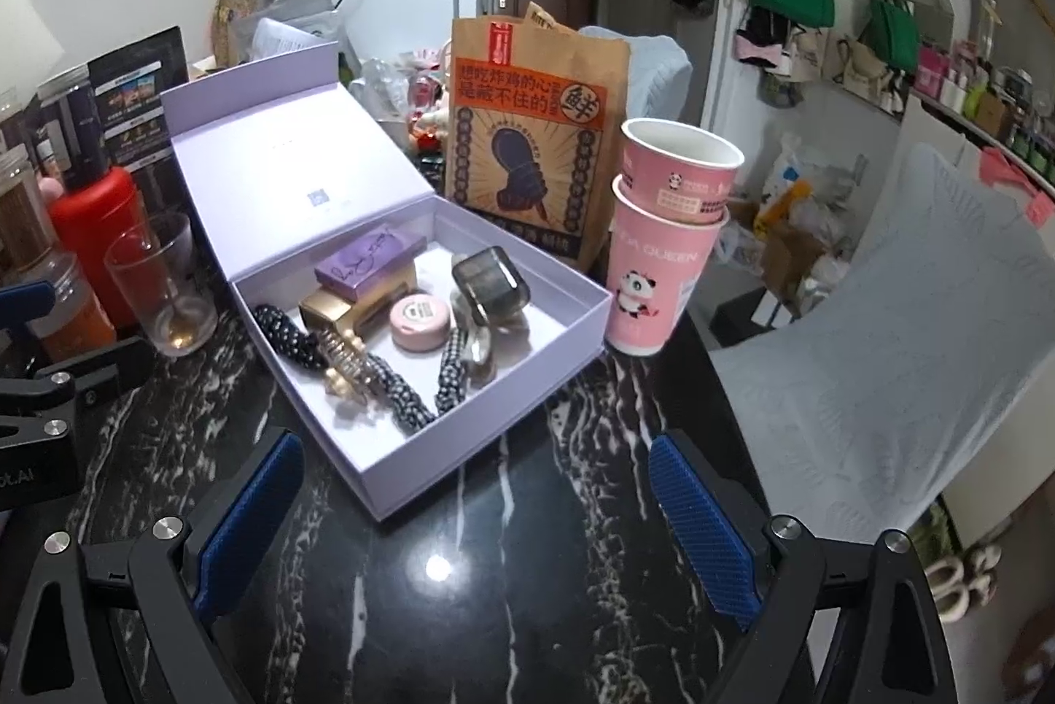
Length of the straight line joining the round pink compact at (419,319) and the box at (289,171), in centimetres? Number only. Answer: 20.9
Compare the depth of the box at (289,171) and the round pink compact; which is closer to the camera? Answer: round pink compact
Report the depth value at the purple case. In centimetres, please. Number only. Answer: 36.6
